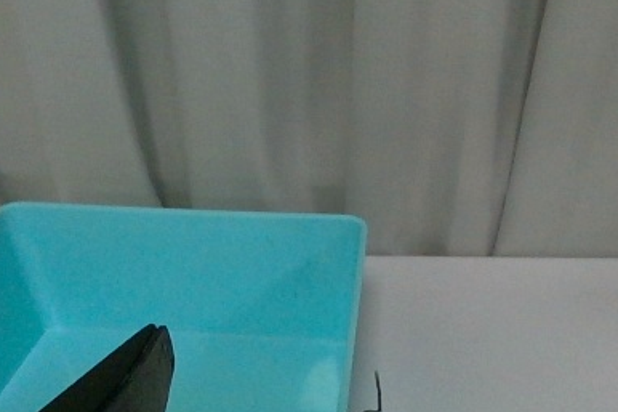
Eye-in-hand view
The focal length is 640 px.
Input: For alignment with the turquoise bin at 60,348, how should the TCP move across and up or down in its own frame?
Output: Left 22.1 centimeters and down 24.8 centimeters.
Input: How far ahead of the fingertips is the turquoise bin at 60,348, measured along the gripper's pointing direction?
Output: 25.7 centimeters.
